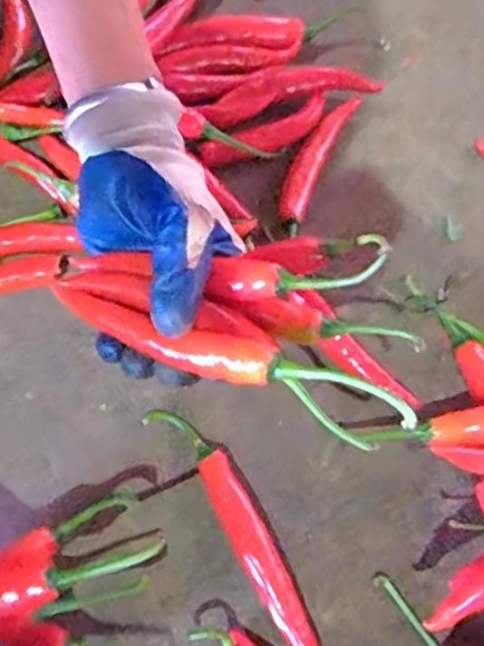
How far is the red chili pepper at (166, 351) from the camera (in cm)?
32.1
